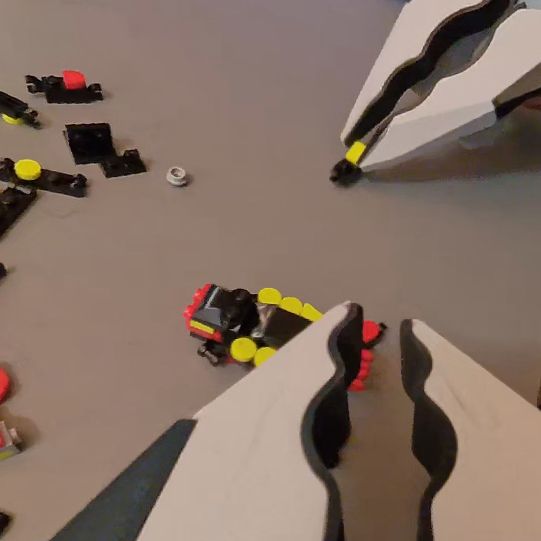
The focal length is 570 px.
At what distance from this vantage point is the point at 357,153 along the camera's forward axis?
0.275 metres

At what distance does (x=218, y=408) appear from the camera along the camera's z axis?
0.100m

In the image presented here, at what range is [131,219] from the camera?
0.800 ft

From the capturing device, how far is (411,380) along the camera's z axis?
125mm

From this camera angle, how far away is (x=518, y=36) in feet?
0.781

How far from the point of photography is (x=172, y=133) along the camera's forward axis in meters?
0.280

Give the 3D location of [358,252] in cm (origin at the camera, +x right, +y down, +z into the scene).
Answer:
(4.1, -0.7, 25.5)

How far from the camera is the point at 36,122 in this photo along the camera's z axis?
0.876ft

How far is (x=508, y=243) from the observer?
0.278 meters

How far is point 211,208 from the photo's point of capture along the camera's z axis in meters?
0.255

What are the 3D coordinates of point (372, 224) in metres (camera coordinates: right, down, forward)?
(0.049, -0.020, 0.268)
